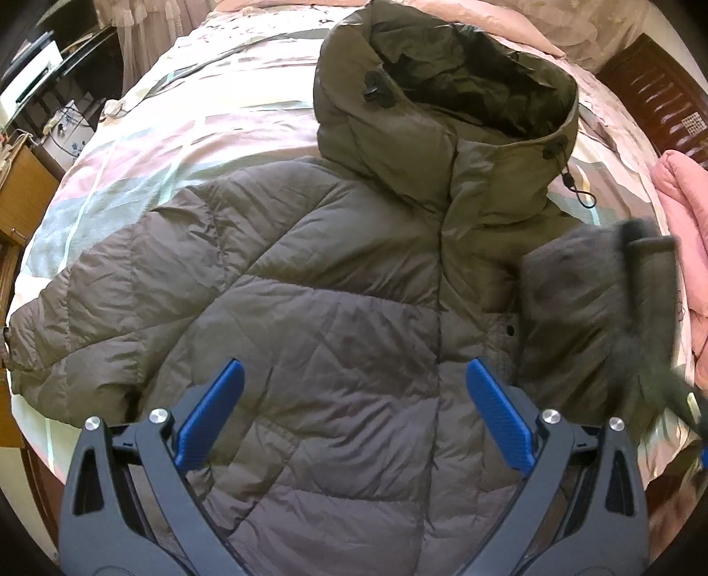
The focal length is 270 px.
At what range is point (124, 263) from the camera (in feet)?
0.61

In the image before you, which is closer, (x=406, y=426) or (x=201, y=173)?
(x=406, y=426)

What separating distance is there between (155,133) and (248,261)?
306 millimetres

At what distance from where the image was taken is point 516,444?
2.55 inches

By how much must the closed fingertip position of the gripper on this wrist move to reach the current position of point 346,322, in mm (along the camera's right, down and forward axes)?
(-5, -5, 70)

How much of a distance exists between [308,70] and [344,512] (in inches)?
21.18

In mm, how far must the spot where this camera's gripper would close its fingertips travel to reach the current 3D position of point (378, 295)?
87

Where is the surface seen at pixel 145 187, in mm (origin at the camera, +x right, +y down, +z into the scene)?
(-254, -116, 246)

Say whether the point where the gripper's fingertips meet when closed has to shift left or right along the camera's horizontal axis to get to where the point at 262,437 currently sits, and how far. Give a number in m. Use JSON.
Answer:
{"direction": "left", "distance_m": 0.065}

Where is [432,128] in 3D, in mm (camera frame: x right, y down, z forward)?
(69, -133, 200)

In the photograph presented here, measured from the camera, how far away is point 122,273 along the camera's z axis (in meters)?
0.18

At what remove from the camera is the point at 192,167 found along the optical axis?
0.25 m

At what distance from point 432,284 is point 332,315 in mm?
87

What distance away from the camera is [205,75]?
33.3 centimetres

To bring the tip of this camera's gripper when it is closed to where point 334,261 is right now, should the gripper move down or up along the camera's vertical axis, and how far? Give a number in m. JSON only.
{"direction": "up", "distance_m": 0.051}

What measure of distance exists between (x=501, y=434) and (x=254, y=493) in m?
0.18

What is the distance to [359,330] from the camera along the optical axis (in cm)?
20.1

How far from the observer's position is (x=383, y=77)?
0.19m

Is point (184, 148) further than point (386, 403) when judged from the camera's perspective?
Yes

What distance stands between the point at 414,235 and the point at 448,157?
75mm

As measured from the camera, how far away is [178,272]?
0.19 m

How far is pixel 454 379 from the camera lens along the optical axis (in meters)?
0.20

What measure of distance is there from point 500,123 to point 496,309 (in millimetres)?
223

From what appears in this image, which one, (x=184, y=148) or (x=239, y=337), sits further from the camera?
(x=184, y=148)

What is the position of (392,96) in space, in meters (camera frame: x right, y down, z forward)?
(0.035, -0.165, 0.199)
